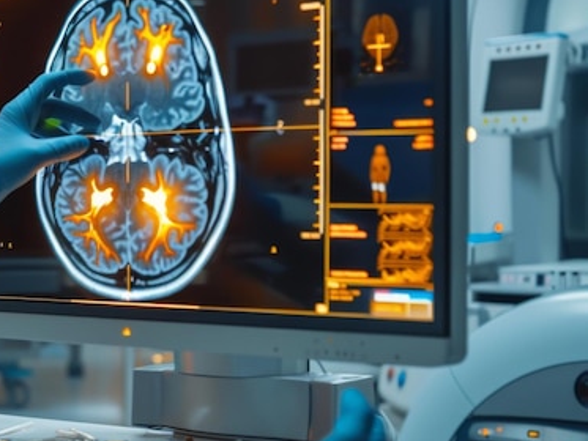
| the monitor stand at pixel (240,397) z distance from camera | 6 feet. |
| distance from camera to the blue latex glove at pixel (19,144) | 6 feet. |
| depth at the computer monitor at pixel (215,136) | 6 feet. |
